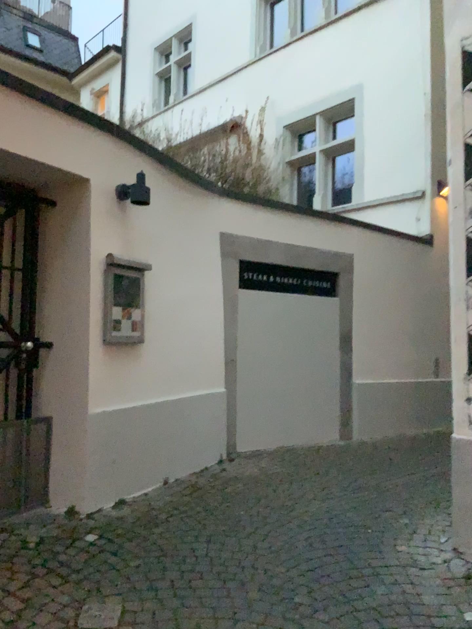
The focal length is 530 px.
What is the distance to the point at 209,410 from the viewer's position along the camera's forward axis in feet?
15.1

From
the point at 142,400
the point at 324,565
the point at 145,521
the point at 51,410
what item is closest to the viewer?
the point at 324,565

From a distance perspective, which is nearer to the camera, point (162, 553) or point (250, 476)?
point (162, 553)

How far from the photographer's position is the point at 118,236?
11.7 feet

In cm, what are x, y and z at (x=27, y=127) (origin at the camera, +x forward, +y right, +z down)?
(300, -118, -102)

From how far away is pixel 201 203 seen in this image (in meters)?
4.68

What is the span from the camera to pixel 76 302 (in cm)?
338

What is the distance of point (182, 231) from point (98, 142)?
1.15m

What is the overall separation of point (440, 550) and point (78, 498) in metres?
2.13

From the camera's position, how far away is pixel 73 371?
133 inches

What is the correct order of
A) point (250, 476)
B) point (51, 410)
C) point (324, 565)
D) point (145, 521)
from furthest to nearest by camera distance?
point (250, 476), point (51, 410), point (145, 521), point (324, 565)

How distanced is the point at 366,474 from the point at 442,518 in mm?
1060

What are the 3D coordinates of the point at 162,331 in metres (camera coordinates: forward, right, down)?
(4.07, -0.56, 0.19)

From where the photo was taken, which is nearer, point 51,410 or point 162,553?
point 162,553

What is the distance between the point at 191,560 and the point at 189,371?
1.82 m

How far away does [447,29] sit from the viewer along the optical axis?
304 cm

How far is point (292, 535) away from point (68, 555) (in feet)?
4.08

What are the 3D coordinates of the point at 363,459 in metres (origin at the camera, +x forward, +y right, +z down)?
(4.93, 1.21, 1.42)

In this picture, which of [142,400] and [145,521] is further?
[142,400]

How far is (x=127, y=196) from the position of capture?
11.6 ft

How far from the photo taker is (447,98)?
3025 millimetres

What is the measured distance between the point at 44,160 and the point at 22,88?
1.29 feet

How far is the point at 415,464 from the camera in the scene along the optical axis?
468cm
